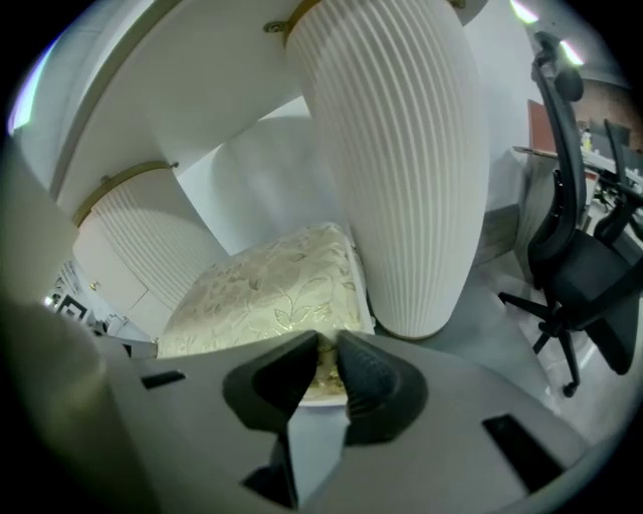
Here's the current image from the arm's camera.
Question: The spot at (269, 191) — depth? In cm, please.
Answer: About 57.4 cm.

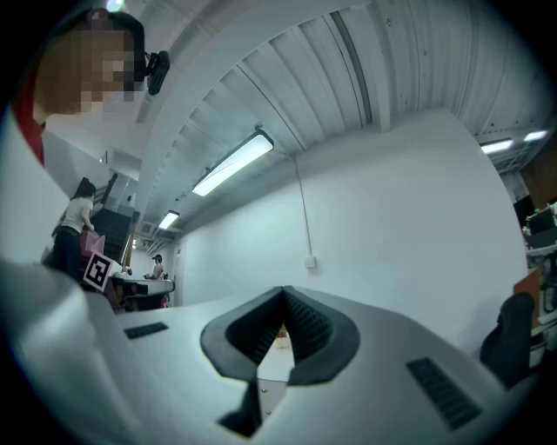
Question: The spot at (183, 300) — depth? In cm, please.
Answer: About 220.9 cm.

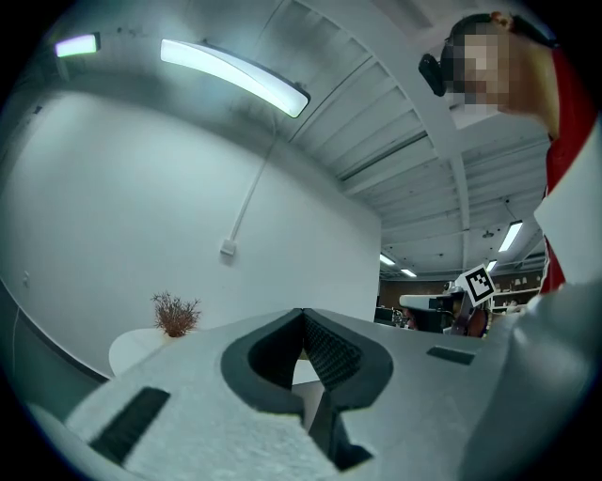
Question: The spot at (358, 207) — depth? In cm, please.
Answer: About 189.1 cm.

